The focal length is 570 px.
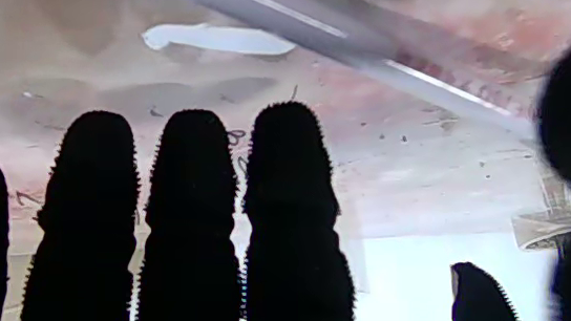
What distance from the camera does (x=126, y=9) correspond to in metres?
0.109

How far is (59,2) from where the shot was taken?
0.337ft

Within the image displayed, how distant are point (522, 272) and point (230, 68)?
718 millimetres

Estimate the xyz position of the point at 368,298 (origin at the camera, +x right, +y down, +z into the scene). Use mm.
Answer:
(85, 147, 633)

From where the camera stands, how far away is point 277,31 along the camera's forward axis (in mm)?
124

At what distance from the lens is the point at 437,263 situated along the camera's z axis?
27.73 inches

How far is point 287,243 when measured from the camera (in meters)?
0.108

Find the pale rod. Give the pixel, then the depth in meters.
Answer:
[281,13], 0.116 meters

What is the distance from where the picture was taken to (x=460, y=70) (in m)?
0.166

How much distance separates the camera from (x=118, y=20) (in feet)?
0.367

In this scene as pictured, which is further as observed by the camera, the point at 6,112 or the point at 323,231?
the point at 6,112

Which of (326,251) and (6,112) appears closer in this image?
(326,251)

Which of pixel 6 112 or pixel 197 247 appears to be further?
pixel 6 112

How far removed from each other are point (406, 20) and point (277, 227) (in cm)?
5.6

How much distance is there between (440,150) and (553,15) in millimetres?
130

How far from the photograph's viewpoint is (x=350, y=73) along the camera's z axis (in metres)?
0.158

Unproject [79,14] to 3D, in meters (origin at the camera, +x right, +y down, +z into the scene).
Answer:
(-0.040, -0.029, 0.107)
